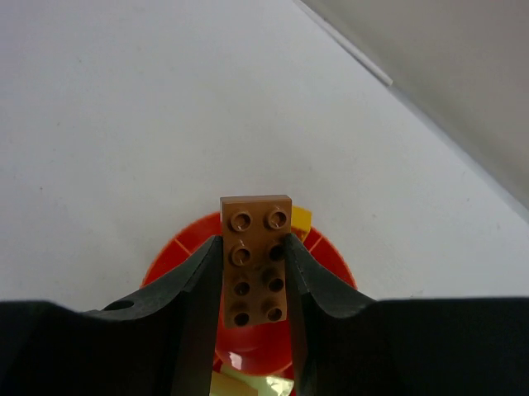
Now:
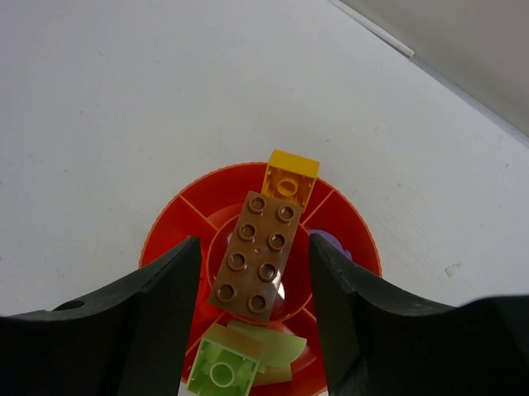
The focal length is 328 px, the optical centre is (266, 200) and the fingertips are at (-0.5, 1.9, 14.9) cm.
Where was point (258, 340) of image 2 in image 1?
[252, 387]
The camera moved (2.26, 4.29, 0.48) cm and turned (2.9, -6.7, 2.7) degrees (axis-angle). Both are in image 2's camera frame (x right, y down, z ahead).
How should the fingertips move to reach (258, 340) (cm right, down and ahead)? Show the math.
Same point in image 1: (252, 387)
Lens distortion: small
Corrected for the turn = (252, 387) rotated by (-2.9, 6.7, -2.7) degrees = (300, 410)
Parallax in y = 410 - 340 = 70 px
Pixels from centre = 410 - 200 = 210 px
Depth = (focal length * move down - pixels from centre * move ahead) / parallax = (328 * 4.29 - 210 * 0.48) / 70 = (1407.12 - 100.8) / 70 = 1306.32 / 70 = 18.7 cm
Right of the camera = (x - centre x) * depth / focal length = (258 - 266) * 18.7 / 328 = -0.5 cm
Down from the camera = (y - centre y) * depth / focal length = (340 - 200) * 18.7 / 328 = 8.0 cm
Offset = (right, down, depth) - fingertips = (-0.5, 8.0, 18.7) - (-0.5, 1.9, 14.9) = (0.0, 6.1, 3.8) cm
Would the fingertips close on that exact spot? no
